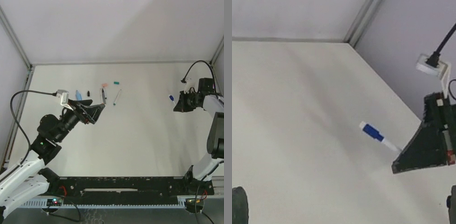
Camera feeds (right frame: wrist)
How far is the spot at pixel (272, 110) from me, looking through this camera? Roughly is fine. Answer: It's roughly 25 in from the lens.
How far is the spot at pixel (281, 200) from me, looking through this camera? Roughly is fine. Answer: It's roughly 20 in from the lens.
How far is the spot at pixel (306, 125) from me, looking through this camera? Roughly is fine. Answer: It's roughly 26 in from the lens.
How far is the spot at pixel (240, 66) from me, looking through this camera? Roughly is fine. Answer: It's roughly 27 in from the lens.
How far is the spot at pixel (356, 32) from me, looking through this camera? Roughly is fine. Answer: It's roughly 39 in from the lens.
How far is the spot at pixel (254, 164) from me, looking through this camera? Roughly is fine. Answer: It's roughly 21 in from the lens.
